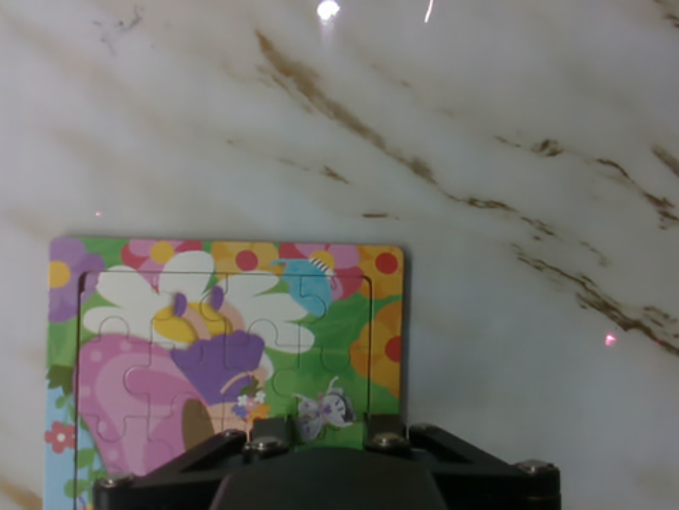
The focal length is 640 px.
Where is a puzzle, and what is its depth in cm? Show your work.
Position in the image: (228, 360)
Edge pixels: (48, 372), (399, 381)
Apparent size = √((399 − 48)² + (381 − 372)²) = 351 px
Real size ≈ 14.7 cm
Distance from the camera = focal length × real size ÷ apparent size = 640 × 14.7 ÷ 351 = 26.8 cm
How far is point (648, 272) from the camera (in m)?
0.268
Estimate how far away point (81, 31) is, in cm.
27.2
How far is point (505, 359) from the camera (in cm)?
26.9
